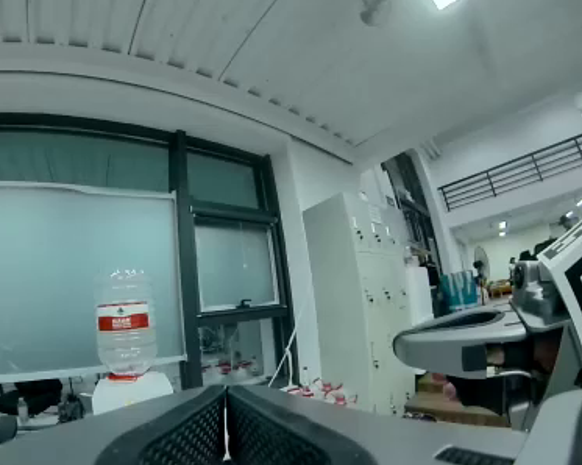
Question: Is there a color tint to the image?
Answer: Yes, a slight cool greenish tint.

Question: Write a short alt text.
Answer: A wide-angle view of a room with dark-framed windows, a large water bottle and pale lockers.

Question: Depth to the bottle seen at 122,334, please. Answer in meters. Just the number.
Answer: 0.60

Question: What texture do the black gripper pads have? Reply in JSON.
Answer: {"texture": "raised grid-like pattern"}

Question: Of the two, the spot at pixel 102,155 and the spot at pixel 342,172, which one is farther back?
Answer: spot at pixel 342,172

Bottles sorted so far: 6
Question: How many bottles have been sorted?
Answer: 6 bottles

